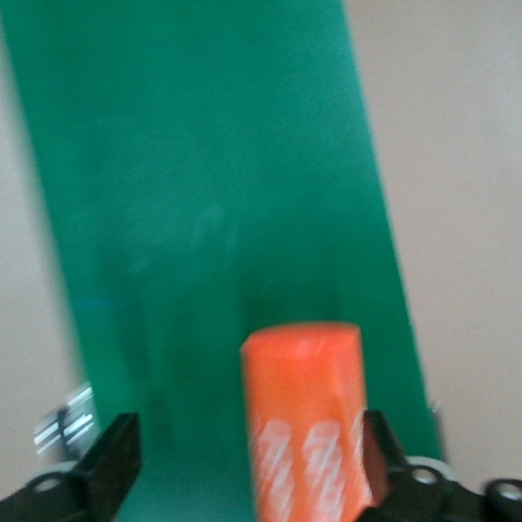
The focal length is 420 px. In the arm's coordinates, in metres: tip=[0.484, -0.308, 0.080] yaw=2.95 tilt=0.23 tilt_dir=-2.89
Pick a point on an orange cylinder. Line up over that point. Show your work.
Orange cylinder: at (302, 435)
Spot straight below the gripper: (253, 425)
Gap right in the image ≈ 0.016 m
Gap up in the image ≈ 0.001 m
Image right, in the arm's axes = (cos(yaw), sin(yaw)) = (cos(2.95), sin(2.95)) = (-0.982, 0.190)
Image up, in the arm's axes = (-sin(yaw), cos(yaw)) = (-0.190, -0.982)
Move = gap right · image right + gap up · image up = 0.016 · (-0.982, 0.190) + 0.001 · (-0.190, -0.982) = (-0.016, 0.002) m
New position = tip + move = (0.484, -0.308) + (-0.016, 0.002) = (0.468, -0.306) m
Length of the move = √((-0.016)² + 0.002²) = 0.016 m
Lined up already (within 0.02 m)? 0.016 < 0.02, so yes
